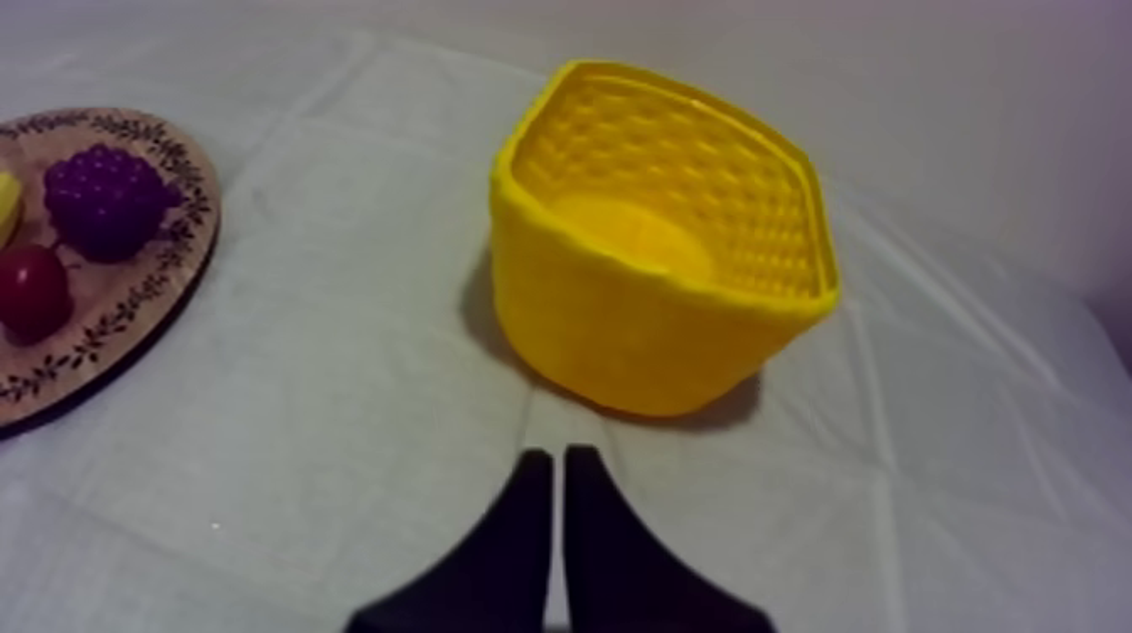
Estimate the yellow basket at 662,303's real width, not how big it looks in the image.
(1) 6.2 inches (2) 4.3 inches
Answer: 1
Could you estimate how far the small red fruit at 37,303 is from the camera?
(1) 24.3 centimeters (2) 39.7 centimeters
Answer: 1
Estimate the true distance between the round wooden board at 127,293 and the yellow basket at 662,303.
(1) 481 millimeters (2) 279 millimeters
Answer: 2
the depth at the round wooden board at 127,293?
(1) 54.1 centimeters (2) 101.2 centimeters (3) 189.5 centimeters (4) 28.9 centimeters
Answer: 4
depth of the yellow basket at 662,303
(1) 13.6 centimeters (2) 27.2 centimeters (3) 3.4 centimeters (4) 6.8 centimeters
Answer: 2
